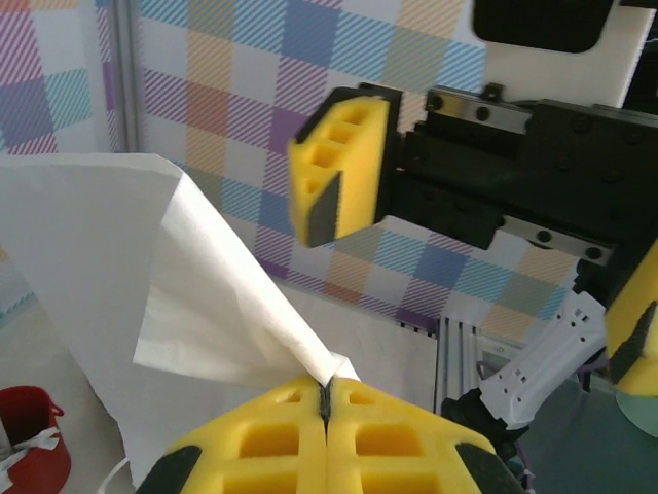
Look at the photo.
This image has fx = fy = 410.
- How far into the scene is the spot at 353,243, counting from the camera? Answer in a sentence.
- The range from the camera to the spot at 353,243 is 850 millimeters.
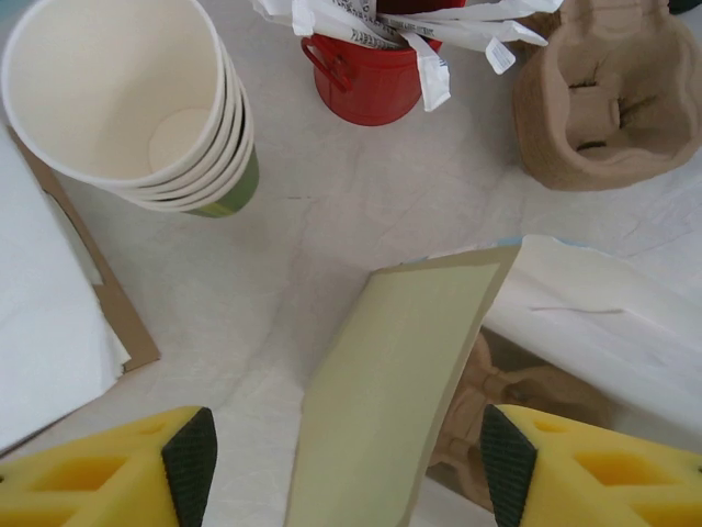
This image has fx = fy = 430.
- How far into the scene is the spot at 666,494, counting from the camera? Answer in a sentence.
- The range from the camera to the spot at 666,494 is 57 millimeters.
